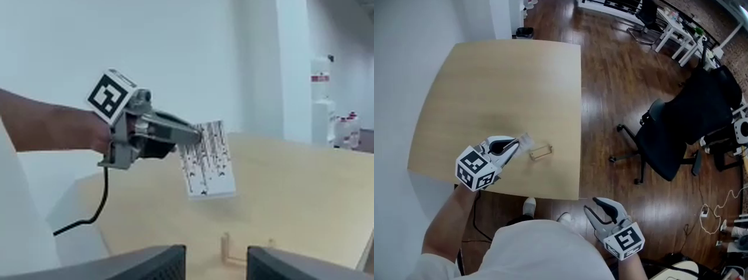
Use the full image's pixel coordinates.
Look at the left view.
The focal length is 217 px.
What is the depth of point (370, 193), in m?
0.557
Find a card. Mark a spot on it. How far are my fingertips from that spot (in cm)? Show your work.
Where the fingertips would meet: at (202, 244), depth: about 10.7 cm
Card: at (209, 159), depth: about 36.0 cm
Ahead = object depth - fingertip depth = 36.0 - 10.7 = 25.3 cm
Right of the fingertips: about -0.4 cm
Down from the fingertips: about -2.3 cm
Total distance = sqrt(ahead^2 + right^2 + down^2) = sqrt(25.3^2 + (-0.4)^2 + (-2.3)^2) = 25.4 cm
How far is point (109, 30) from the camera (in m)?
0.872
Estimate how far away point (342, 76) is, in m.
2.957
